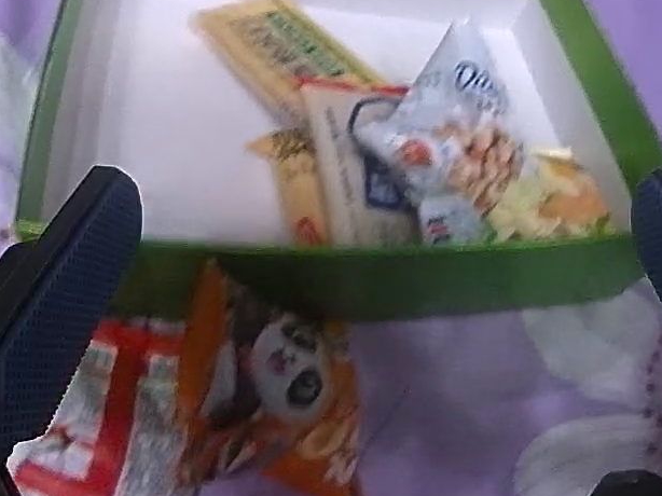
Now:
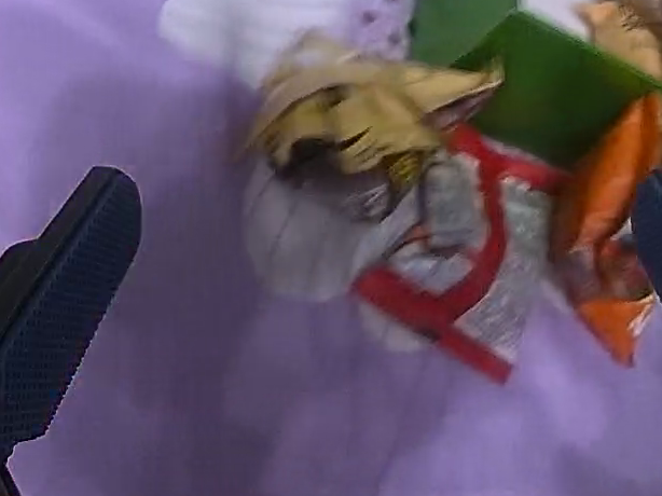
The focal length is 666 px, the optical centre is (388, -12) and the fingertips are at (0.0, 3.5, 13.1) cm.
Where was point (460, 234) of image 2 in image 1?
[78, 424]
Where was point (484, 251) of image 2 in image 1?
[100, 437]
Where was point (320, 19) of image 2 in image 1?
out of view
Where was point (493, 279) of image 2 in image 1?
[123, 461]
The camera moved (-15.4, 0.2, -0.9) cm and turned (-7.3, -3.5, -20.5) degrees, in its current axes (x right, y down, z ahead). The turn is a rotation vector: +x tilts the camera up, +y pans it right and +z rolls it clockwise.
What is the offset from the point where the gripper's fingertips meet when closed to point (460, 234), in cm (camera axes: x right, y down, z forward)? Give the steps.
In image 1: (78, 424)
Lens distortion: too large to triangulate
Depth ≈ 20.4 cm
Right of the camera ≈ 2.3 cm
Down from the camera ≈ 8.0 cm
From the fingertips = (right, down, depth) − fingertips = (2.3, 8.0, 20.4) − (0.0, 3.5, 13.1) = (2.3, 4.5, 7.3) cm
Between the fingers? no
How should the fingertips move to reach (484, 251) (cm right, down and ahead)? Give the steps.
In image 1: (100, 437)
Lens distortion: too large to triangulate
Depth ≈ 20.1 cm
Right of the camera ≈ 3.1 cm
Down from the camera ≈ 8.5 cm
From the fingertips = (right, down, depth) − fingertips = (3.1, 8.5, 20.1) − (0.0, 3.5, 13.1) = (3.1, 5.0, 7.0) cm
Between the fingers? no
